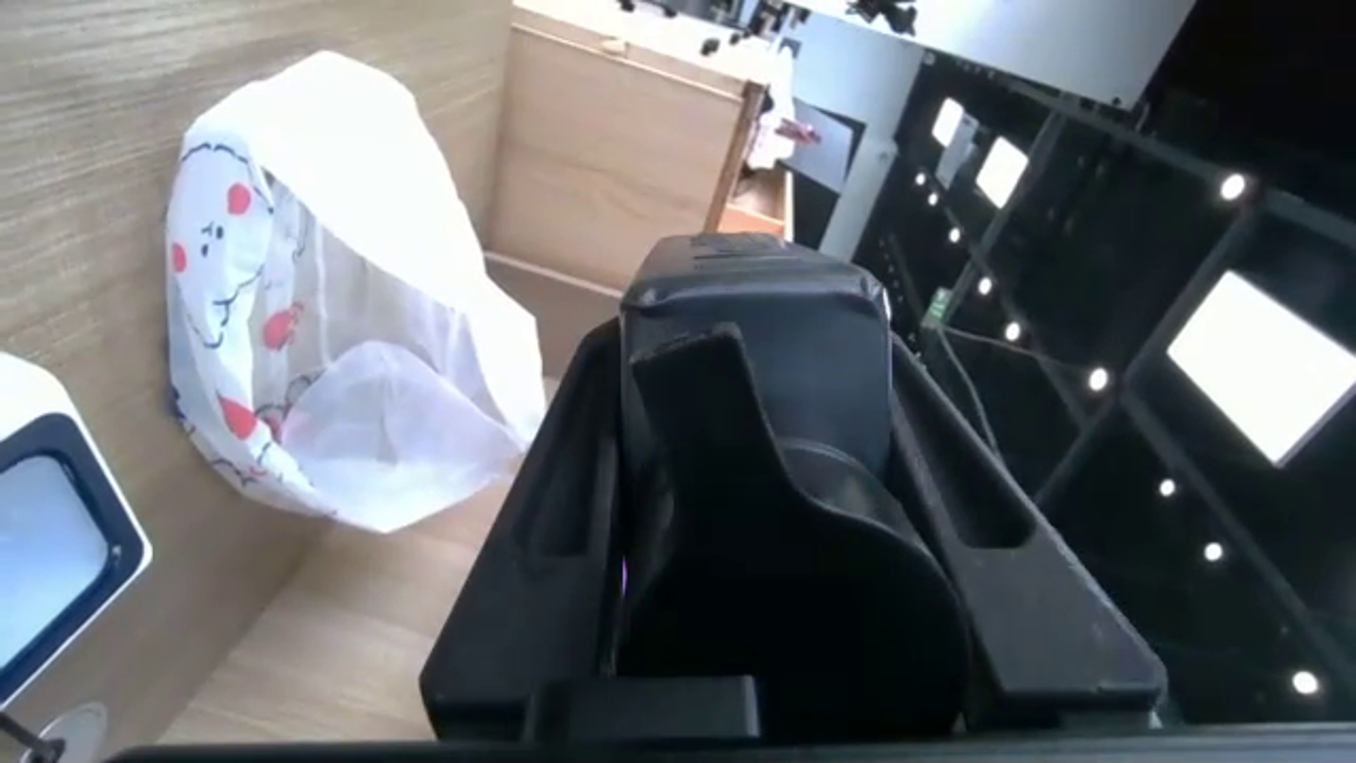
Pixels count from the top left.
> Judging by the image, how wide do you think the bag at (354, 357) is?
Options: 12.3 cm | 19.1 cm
19.1 cm
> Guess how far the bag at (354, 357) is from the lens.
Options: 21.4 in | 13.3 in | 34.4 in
21.4 in
